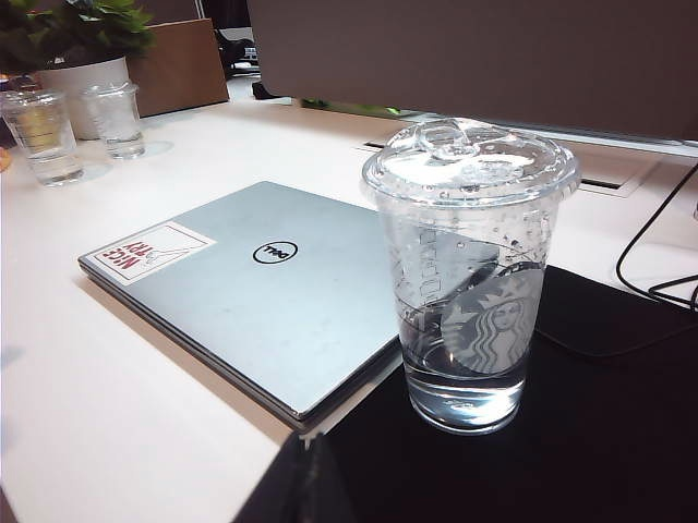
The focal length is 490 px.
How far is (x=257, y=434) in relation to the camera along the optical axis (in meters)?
0.291

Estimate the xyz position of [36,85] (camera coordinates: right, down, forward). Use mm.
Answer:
(-602, -330, 938)

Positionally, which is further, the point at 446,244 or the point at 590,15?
the point at 590,15

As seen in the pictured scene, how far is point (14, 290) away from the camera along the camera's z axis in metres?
0.472

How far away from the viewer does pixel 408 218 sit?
207 mm

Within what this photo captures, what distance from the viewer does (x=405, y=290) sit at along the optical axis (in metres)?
0.236

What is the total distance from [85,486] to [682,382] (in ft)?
1.114

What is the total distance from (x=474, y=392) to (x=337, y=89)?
2.635 feet

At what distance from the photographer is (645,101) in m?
0.592

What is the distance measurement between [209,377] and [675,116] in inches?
22.92

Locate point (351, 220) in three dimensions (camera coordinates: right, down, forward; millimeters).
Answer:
(-4, -39, 490)

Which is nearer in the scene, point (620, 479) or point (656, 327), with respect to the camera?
point (620, 479)

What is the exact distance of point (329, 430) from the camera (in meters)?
0.281

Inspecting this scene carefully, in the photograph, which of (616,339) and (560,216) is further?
(560,216)

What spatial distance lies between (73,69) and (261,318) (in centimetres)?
76.9

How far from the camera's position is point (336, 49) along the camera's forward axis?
89.7 centimetres

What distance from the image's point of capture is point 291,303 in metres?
0.374

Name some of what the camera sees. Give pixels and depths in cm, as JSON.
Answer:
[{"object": "laptop", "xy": [263, 283], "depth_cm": 40.3}, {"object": "potted plant", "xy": [82, 76], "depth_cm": 88.8}, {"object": "cup", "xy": [469, 274], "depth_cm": 21.4}]
